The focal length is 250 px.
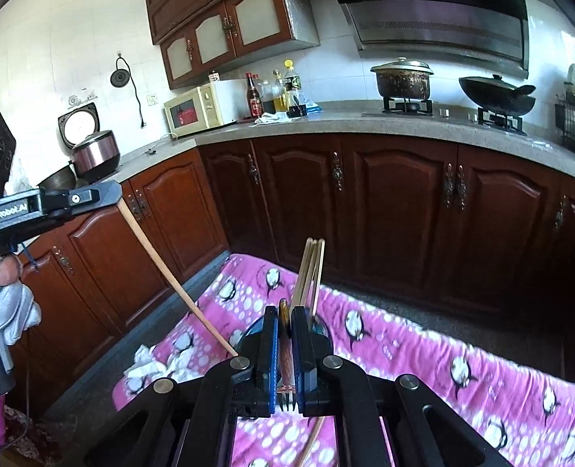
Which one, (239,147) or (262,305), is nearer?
(262,305)

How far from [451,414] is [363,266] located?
103.3 cm

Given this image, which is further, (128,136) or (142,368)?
(128,136)

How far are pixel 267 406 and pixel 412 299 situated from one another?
108.5cm

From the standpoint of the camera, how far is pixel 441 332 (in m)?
0.832

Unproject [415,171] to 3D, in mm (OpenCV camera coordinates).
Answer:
(414, -205, 705)

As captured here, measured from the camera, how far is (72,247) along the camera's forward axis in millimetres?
748

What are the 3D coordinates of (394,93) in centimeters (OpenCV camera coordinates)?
(40.3, -53.2, 75.3)

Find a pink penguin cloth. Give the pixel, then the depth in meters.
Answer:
(456, 371), 0.248 meters

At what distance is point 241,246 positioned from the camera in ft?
4.838

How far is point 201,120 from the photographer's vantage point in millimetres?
1321

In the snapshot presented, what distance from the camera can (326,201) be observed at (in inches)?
38.24

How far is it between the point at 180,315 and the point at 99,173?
2.776ft

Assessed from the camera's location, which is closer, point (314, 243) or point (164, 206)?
point (314, 243)

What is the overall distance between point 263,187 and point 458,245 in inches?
33.66

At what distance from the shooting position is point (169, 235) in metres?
1.173

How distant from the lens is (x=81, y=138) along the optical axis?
0.943 m

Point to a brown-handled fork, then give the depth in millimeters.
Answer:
(285,367), 106 millimeters

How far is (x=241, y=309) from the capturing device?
46.2 cm
